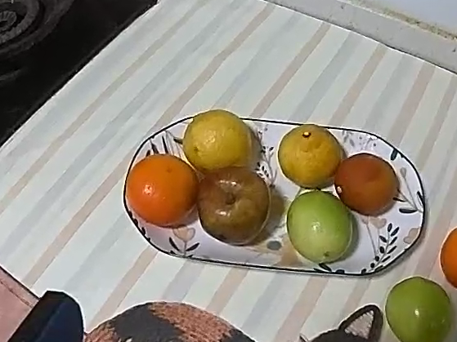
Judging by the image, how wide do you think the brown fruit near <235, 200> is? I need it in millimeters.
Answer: approximately 60 millimeters
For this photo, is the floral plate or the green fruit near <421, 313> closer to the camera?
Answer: the green fruit
